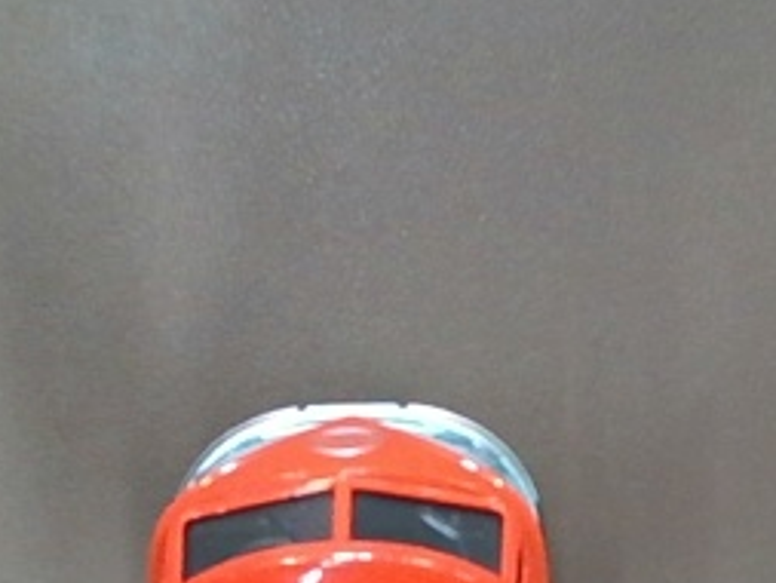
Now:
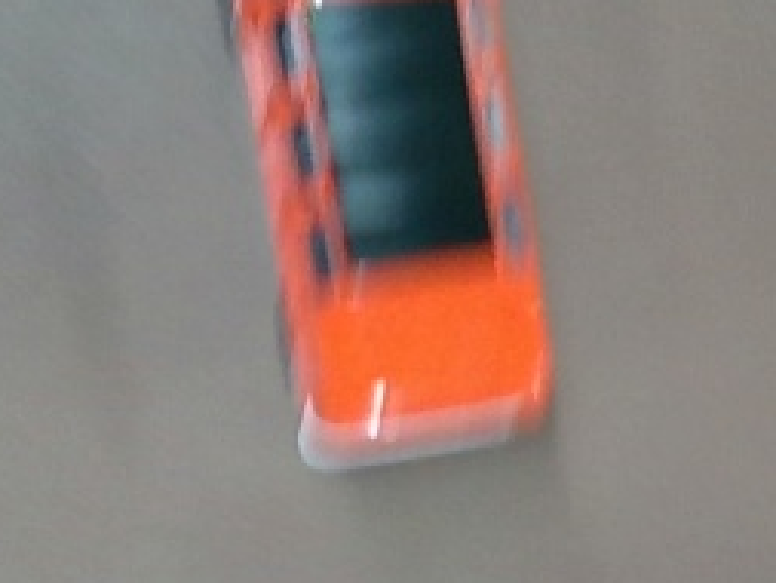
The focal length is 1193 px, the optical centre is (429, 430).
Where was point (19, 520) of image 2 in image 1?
out of view
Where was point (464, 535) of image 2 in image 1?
out of view
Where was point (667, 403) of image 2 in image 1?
out of view
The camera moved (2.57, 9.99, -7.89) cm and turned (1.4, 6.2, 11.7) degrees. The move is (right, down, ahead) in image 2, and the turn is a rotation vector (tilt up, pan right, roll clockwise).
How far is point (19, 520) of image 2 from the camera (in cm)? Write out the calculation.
In image 1: out of view, so can't triangulate
Depth ≈ 25.2 cm
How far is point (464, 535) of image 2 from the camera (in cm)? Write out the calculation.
In image 1: out of view, so can't triangulate
Depth ≈ 26.6 cm
